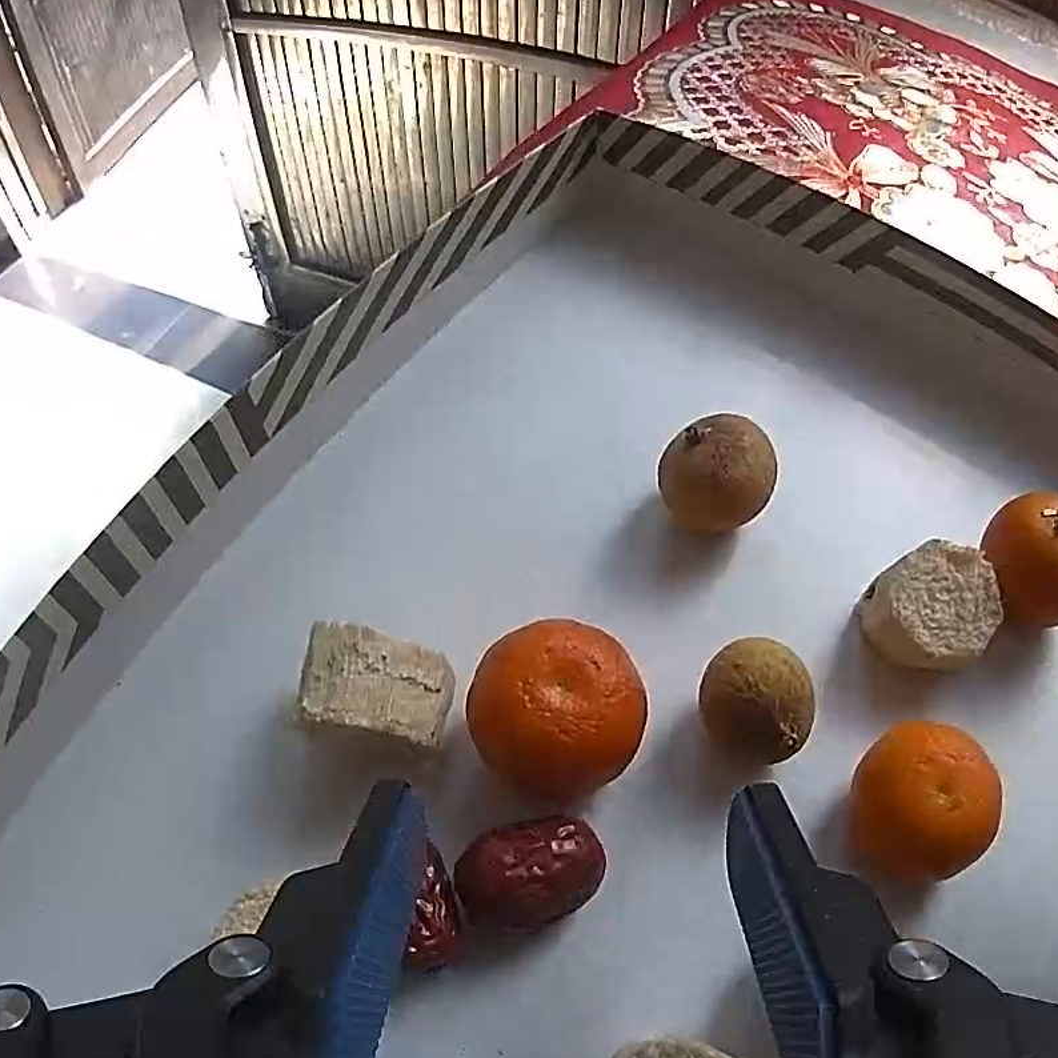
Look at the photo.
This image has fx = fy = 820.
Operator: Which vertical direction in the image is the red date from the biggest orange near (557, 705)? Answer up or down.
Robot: down
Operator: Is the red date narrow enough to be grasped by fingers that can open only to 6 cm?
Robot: yes
